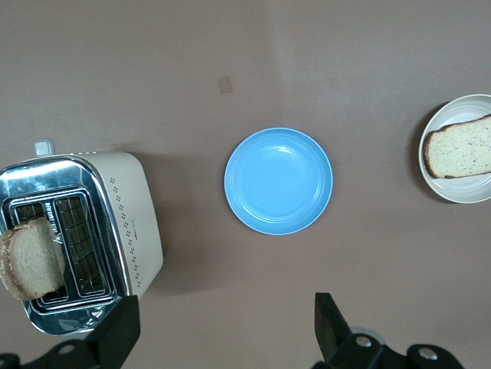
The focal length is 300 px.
Suppose a half-photo thumbnail must exclude the toaster at pixel (93,197). Which half, left or right, should it show?

right

If this photo were mirrored side-to-side, on which side of centre would the slice at pixel (31,259) be: right or left?

right

If the camera rolled a full turn around its lens axis, which side of the image would the toaster at pixel (93,197) be on, left or right?

left

Is more or less of the slice at pixel (31,259) found on the photo's left half than on its right half?

more

If the image were displayed upside down on a monitor, which of the slice at pixel (31,259) or the toaster at pixel (93,197) would a viewer see further down the screen?

the toaster

